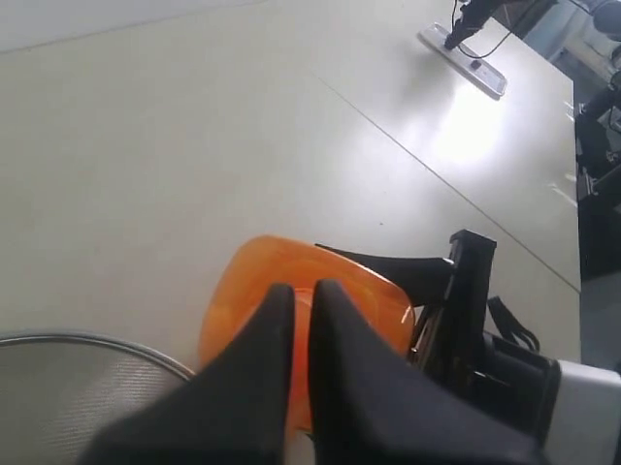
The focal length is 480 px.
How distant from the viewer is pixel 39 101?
1.342ft

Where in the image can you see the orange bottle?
[238,299]

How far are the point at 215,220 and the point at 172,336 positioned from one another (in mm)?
119

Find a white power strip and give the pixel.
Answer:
(467, 61)

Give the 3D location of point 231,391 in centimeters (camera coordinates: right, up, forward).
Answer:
(-1.1, -2.6, 6.8)

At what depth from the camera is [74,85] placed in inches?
17.29

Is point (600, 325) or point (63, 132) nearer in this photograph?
point (63, 132)

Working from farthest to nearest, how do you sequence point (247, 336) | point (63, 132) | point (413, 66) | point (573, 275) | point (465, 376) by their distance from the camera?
point (413, 66), point (573, 275), point (63, 132), point (465, 376), point (247, 336)

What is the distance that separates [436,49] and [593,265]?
58.3 centimetres

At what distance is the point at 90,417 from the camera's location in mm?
230

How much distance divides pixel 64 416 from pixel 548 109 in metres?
1.30

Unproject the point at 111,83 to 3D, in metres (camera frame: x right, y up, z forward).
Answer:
(-0.190, 0.123, 0.464)

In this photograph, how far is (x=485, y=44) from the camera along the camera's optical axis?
53.27 inches

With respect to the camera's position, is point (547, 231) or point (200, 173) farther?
point (547, 231)

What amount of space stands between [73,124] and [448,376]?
357 millimetres

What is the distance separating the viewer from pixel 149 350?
25.0cm

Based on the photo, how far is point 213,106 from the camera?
52.4cm

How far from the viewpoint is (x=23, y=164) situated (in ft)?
1.20

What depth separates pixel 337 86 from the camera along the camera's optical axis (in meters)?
0.70
